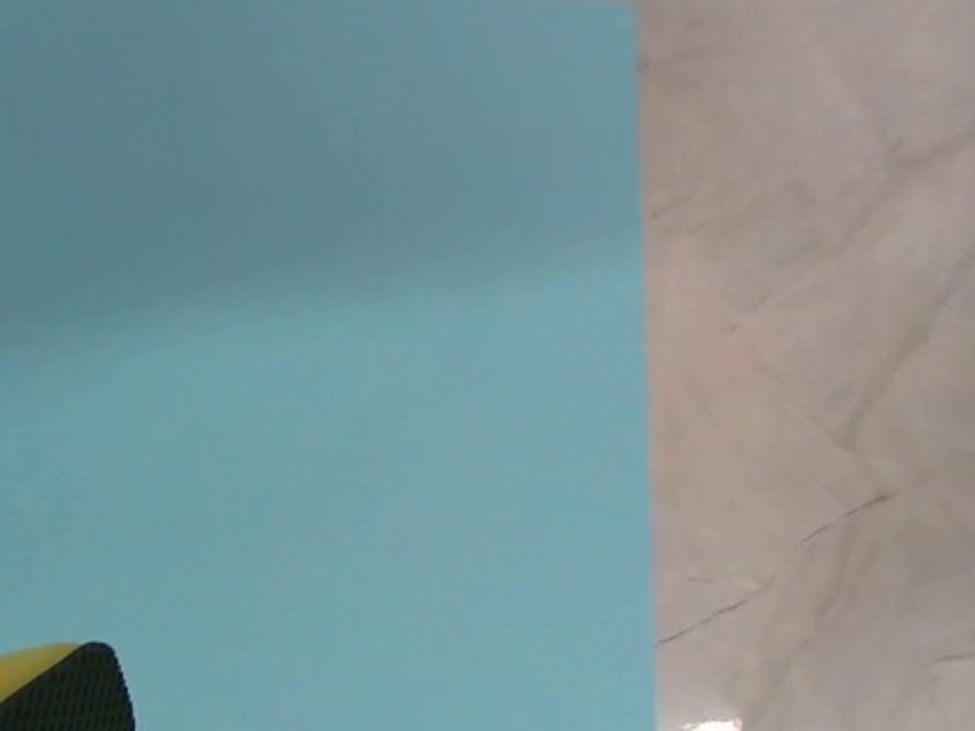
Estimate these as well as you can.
From the jaws, how far left or right is the sheet at (x=226, y=410) in centimeters? Format: JSON Count right as positive.
=> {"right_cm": -6.1}
Ignoring left-right and up-down, how far ahead of the fingers along the tool axis is the sheet at (x=226, y=410) in centimeters? Format: JSON
=> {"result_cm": 7.5}
